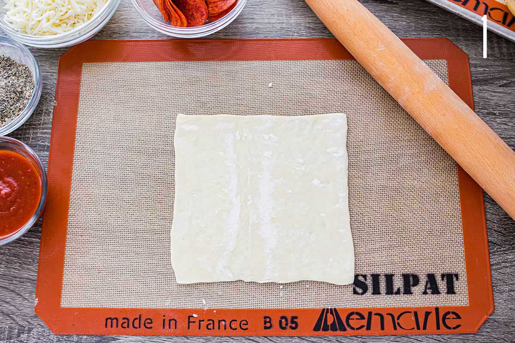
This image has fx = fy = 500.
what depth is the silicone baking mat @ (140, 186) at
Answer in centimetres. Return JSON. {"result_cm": 48.5}
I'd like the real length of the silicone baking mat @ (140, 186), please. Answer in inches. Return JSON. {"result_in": 16.7}
